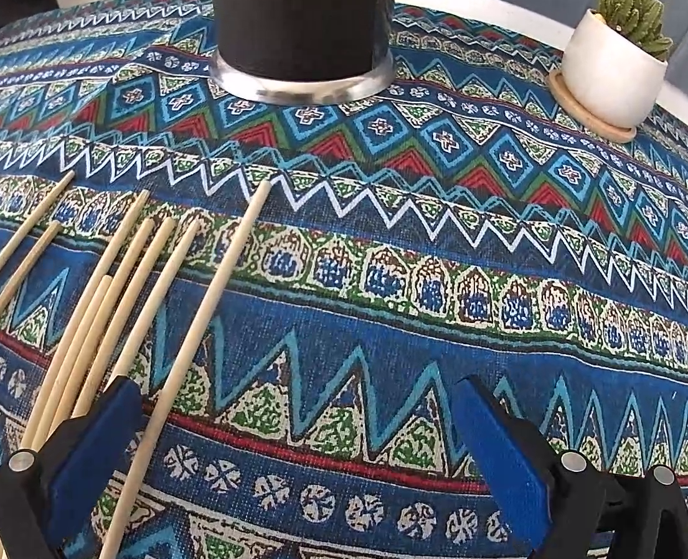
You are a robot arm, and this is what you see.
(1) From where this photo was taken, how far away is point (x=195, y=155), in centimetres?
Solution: about 16.3 cm
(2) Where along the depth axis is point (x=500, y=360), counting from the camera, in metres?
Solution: about 0.127 m
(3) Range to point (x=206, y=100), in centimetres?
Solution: about 18.6 cm
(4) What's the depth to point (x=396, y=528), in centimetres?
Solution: about 9.7 cm
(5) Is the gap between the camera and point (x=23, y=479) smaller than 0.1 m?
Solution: yes
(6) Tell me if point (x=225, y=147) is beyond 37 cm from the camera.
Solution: no
